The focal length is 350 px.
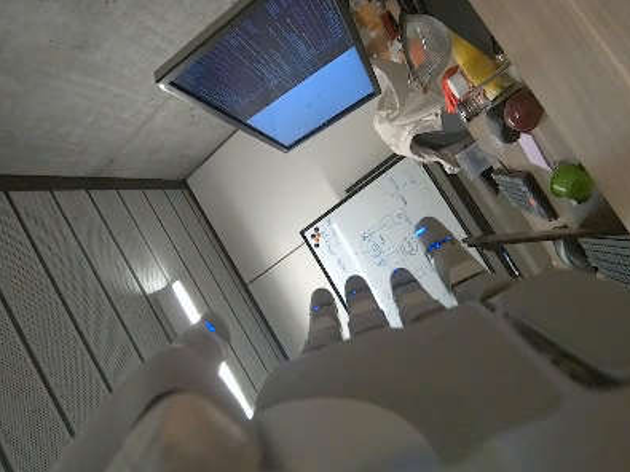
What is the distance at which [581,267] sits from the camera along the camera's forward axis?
805 mm

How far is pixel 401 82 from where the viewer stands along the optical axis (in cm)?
133.9

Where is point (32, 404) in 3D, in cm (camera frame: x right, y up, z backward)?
(-96.5, -52.8, -113.9)

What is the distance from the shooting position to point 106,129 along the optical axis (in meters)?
1.646

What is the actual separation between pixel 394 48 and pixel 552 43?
4.205 feet

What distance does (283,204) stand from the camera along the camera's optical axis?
96.79 inches

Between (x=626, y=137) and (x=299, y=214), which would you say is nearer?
(x=626, y=137)

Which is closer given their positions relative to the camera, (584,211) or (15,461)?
(584,211)

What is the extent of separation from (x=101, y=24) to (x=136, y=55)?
209mm

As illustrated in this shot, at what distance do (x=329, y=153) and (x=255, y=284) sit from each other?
3.322 feet

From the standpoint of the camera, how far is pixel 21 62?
3.632 ft

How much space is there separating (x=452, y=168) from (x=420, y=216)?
357mm

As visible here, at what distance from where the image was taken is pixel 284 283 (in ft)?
8.230

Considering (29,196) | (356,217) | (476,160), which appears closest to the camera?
(476,160)

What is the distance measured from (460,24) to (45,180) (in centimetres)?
186.0

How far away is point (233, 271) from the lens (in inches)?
101.72

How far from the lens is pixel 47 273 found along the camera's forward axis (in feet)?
4.641

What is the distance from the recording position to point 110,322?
1.541 meters

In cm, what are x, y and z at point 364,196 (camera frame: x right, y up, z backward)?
(27.4, 20.4, -204.0)

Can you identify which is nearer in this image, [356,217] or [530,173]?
[530,173]

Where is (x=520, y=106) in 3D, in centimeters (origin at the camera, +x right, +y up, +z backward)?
(30.5, 17.8, -55.1)

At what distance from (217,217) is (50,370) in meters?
1.532

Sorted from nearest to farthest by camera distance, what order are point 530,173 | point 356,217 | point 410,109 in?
point 530,173 → point 410,109 → point 356,217
